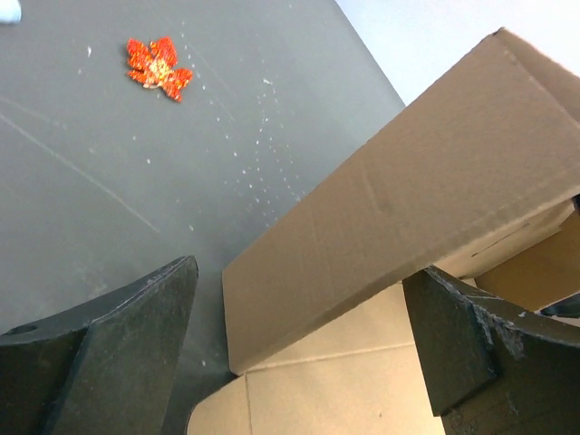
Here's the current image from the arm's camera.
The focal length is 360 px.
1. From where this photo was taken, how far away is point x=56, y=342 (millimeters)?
65 mm
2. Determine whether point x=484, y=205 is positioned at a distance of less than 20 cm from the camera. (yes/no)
Yes
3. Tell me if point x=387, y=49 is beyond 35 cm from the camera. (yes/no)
Yes
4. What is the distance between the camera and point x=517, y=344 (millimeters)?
69 mm
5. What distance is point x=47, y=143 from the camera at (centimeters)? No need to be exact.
18 cm
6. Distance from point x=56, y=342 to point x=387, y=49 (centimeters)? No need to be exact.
67 cm
